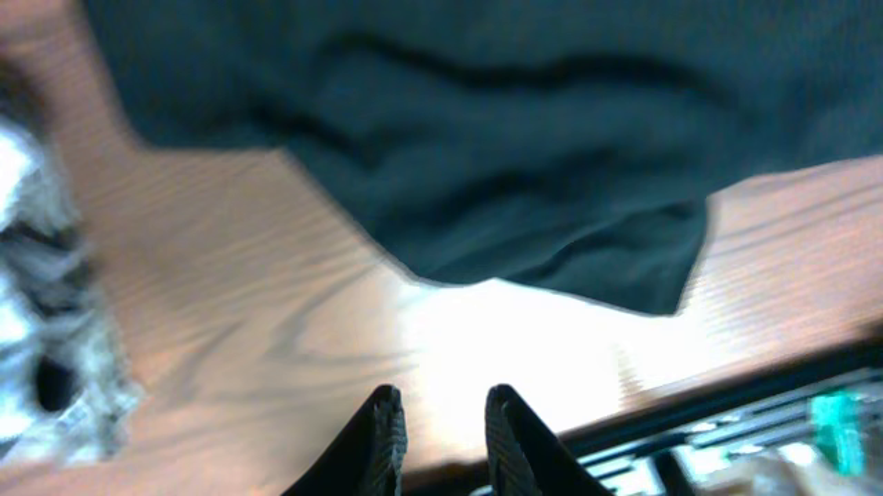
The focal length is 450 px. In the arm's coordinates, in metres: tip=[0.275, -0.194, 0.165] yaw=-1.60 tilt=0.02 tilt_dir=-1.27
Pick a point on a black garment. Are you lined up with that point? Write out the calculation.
Black garment: at (522, 131)
Spot straight below the gripper: (437, 174)
Error right in the picture ≈ 0.045 m
Error up in the picture ≈ 0.024 m
Picture right, in the arm's axes = (cos(yaw), sin(yaw)) = (cos(-1.60), sin(-1.60)) = (-0.029, -1.000)
Picture up, in the arm's axes = (-sin(yaw), cos(yaw)) = (1.000, -0.029)
Move = error right · picture right + error up · picture up = 0.045 · (-0.029, -1.000) + 0.024 · (1.000, -0.029) = (0.023, -0.046) m
Target = tip + move = (0.275, -0.194) + (0.023, -0.046) = (0.298, -0.240) m
Distance to move = √(0.023² + (-0.046)²) = 0.051 m
Lined up (within 0.02 m)? 0.051 ≥ 0.02, so no
